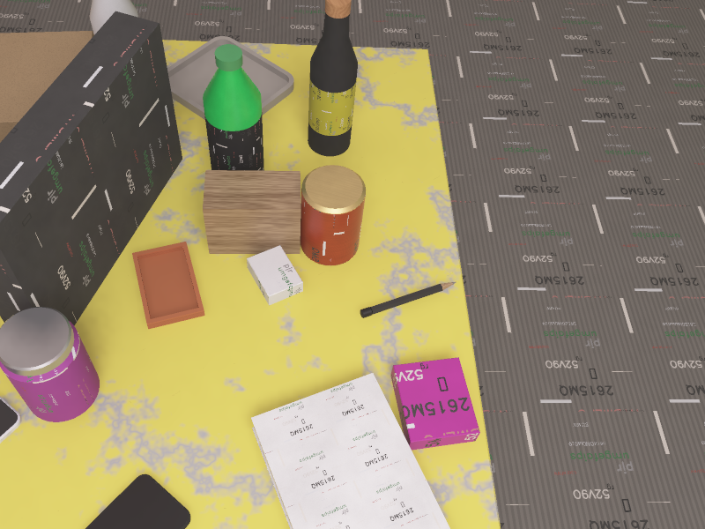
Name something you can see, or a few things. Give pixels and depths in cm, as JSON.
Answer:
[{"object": "tray", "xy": [167, 285], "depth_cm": 85.9}, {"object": "block", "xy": [252, 211], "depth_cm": 82.9}, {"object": "jar", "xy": [48, 364], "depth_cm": 66.5}, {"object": "box", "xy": [434, 403], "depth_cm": 77.2}]

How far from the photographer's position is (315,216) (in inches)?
32.29

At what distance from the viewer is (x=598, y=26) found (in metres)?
2.295

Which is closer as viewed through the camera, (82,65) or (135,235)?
(82,65)

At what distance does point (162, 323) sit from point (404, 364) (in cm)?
27.9

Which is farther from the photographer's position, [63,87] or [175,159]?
[175,159]

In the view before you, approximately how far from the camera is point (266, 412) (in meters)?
0.750

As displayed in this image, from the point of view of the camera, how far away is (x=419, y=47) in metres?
2.171

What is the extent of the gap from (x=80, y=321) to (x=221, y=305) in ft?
0.524

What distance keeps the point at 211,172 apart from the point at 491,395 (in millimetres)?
900

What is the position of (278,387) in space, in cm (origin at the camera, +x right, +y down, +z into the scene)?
(-8.2, 13.6, 79.7)

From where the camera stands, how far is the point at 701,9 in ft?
7.851

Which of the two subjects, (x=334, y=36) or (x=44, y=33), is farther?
(x=44, y=33)

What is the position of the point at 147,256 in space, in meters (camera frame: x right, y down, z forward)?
(-0.249, -0.010, 0.877)

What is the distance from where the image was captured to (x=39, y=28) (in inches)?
82.32

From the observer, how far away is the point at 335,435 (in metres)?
0.741

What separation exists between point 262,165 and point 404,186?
0.644 ft

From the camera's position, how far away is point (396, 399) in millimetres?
798
